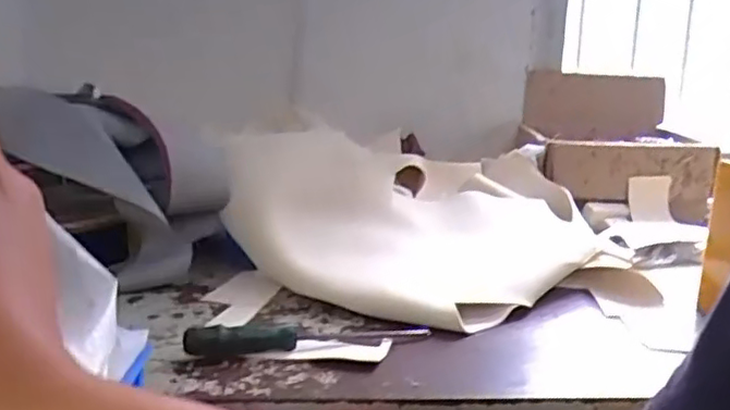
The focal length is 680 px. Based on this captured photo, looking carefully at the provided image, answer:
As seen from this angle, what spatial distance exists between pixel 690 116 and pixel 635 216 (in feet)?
1.60

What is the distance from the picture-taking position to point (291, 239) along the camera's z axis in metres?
0.86

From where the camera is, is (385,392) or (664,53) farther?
(664,53)

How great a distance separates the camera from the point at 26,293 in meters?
0.21

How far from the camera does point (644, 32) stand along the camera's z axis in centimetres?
143.7

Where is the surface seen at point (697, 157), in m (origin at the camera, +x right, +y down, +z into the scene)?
(0.581, -0.084, 1.154)

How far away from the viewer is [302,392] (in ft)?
2.09

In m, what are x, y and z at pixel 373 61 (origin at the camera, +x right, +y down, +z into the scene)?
(0.015, -0.238, 1.144)

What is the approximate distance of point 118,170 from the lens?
0.82 meters

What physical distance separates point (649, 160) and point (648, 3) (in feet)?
1.52

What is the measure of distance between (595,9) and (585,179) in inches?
17.38

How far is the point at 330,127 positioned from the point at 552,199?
0.40 m

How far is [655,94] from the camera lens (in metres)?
1.36

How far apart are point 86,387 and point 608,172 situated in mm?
1076

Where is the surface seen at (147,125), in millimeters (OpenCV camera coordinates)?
(-256, -94, 836)

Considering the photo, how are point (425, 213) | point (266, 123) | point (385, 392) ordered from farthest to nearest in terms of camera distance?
point (266, 123) → point (425, 213) → point (385, 392)

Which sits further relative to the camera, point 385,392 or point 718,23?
point 718,23

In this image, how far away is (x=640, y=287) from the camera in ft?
2.80

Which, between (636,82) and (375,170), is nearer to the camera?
(375,170)

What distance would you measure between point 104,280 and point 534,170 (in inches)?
32.00

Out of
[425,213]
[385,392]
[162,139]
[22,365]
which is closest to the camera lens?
[22,365]

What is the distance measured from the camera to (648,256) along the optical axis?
3.288 ft

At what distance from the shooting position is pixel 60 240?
49.3 cm
